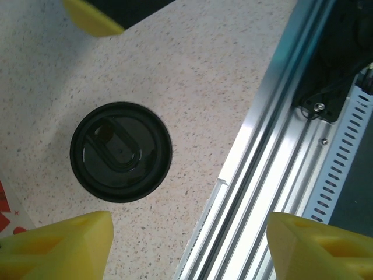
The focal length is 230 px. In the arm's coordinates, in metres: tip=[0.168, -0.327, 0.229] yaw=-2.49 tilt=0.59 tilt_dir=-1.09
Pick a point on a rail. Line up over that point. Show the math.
Rail: at (262, 175)
Spot straight below the gripper: (172, 182)
Offset right in the picture ≈ 0.126 m
Offset up in the picture ≈ 0.009 m
Picture right, in the arm's axes = (cos(yaw), sin(yaw)) = (cos(-2.49), sin(-2.49)) = (-0.795, -0.606)
Picture up, in the arm's axes = (-sin(yaw), cos(yaw)) = (0.606, -0.795)
Move = offset right × picture right + offset up × picture up = 0.126 × (-0.795, -0.606) + 0.009 × (0.606, -0.795) = (-0.095, -0.084) m
Goal = tip + move = (0.168, -0.327) + (-0.095, -0.084) = (0.073, -0.411) m
Distance to move = √((-0.095)² + (-0.084)²) = 0.127 m
Lined up to begin with (within 0.02 m)? 0.127 ≥ 0.02, so no
